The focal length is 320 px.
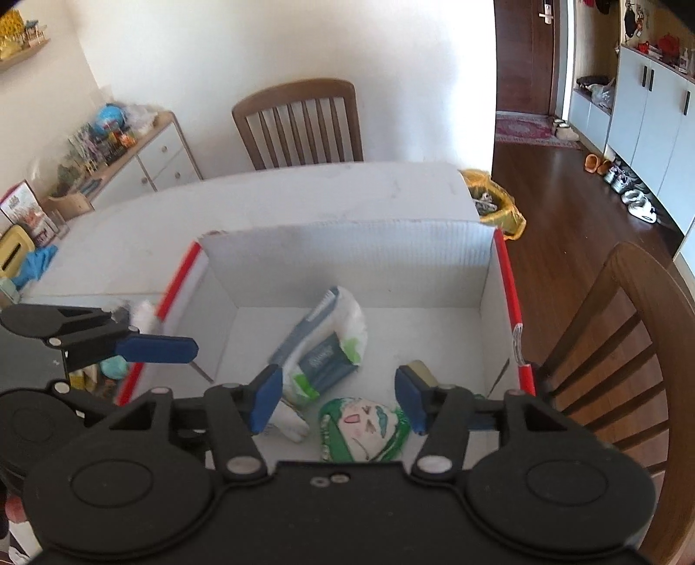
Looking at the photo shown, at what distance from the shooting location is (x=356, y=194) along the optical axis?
0.48 metres

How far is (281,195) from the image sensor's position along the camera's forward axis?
0.52 m

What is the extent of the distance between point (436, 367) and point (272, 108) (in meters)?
1.09

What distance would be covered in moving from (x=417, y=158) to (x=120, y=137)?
1.22m

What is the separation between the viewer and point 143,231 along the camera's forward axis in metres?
0.55

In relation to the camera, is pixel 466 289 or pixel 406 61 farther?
pixel 406 61

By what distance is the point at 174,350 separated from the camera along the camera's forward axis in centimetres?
18.6

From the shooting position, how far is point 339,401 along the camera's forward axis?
252 millimetres

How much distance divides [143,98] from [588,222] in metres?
2.31

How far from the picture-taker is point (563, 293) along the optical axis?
3.758 feet

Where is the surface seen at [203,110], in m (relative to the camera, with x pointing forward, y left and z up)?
(1.094, 0.569, 0.772)

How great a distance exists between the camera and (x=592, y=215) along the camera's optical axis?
4.586 ft

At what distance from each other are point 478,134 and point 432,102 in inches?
8.93

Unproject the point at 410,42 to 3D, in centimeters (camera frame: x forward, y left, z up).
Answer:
(83.7, -24.0, 87.2)

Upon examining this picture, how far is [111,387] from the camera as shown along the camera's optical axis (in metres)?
0.32

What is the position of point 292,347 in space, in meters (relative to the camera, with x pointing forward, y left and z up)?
(0.270, 0.040, -0.043)

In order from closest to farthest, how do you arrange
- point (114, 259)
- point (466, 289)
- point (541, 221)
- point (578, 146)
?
1. point (466, 289)
2. point (114, 259)
3. point (541, 221)
4. point (578, 146)

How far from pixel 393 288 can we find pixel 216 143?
1.27 metres

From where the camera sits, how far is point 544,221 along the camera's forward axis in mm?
1428

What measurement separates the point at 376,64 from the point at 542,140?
70.56 inches

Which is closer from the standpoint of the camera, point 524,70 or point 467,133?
point 467,133

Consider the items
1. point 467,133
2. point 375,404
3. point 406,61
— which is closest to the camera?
point 375,404

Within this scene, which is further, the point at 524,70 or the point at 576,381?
the point at 524,70
